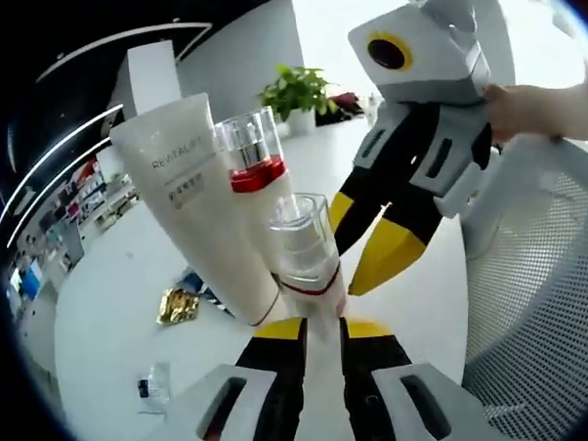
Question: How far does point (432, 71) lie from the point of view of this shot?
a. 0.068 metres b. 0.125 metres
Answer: a. 0.068 metres

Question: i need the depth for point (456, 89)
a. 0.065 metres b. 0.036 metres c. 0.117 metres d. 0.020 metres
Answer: a. 0.065 metres

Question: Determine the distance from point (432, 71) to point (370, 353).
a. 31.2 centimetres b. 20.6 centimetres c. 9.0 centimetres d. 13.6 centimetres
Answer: d. 13.6 centimetres

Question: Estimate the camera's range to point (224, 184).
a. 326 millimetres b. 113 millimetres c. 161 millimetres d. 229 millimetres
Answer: b. 113 millimetres

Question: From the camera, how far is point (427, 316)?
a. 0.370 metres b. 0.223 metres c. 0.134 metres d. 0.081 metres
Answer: c. 0.134 metres

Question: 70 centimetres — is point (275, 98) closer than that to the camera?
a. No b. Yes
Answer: a. No

